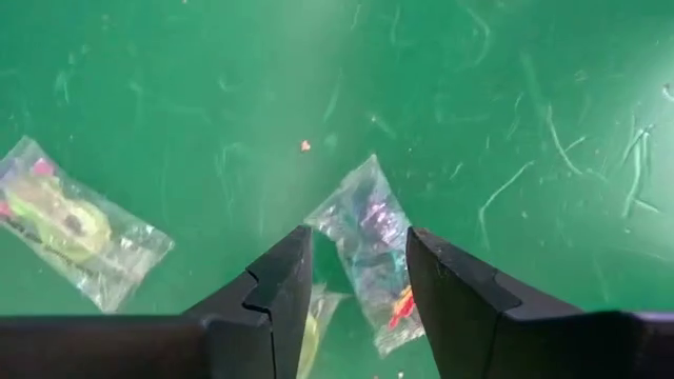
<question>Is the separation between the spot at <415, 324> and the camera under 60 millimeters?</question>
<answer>No.</answer>
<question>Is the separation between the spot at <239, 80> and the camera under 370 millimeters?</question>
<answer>Yes.</answer>
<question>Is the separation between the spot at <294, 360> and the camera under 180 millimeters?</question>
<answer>Yes.</answer>
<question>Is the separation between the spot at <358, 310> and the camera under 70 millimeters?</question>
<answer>No.</answer>
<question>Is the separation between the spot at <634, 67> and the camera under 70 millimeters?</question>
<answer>No.</answer>
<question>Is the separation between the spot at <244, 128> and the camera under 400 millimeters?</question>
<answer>Yes.</answer>
